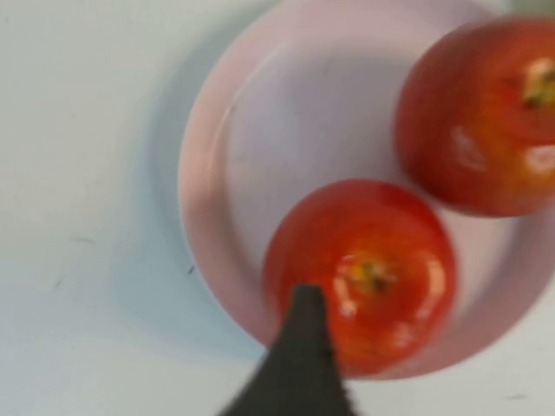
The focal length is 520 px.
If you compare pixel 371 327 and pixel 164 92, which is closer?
pixel 371 327

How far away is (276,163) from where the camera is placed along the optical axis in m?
0.271

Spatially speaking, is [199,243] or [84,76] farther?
[84,76]

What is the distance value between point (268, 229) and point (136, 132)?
88mm

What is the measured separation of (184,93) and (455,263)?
0.164 m

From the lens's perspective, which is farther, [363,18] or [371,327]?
[363,18]

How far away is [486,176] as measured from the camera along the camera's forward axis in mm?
194

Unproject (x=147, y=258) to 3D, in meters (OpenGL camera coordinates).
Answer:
(-0.067, -0.023, -0.277)

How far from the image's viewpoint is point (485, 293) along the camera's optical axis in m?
0.259

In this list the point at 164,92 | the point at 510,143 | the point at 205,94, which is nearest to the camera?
the point at 510,143

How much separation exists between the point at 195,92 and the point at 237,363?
144 millimetres

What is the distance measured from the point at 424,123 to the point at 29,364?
230 millimetres

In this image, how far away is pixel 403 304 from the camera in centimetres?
19.2

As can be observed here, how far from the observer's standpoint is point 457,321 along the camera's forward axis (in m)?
0.258

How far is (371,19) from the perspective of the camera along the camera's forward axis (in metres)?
0.266

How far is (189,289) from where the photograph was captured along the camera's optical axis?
10.81 inches

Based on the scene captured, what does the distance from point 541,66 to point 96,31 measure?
0.218 metres

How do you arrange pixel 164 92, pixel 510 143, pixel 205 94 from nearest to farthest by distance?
1. pixel 510 143
2. pixel 205 94
3. pixel 164 92

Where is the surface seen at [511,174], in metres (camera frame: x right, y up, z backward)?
(0.086, 0.015, -0.191)

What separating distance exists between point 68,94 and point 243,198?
0.365ft

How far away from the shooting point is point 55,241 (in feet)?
0.922

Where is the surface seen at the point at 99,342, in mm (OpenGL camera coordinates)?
(-91, -67, -275)

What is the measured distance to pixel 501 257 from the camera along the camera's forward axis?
26.0 cm
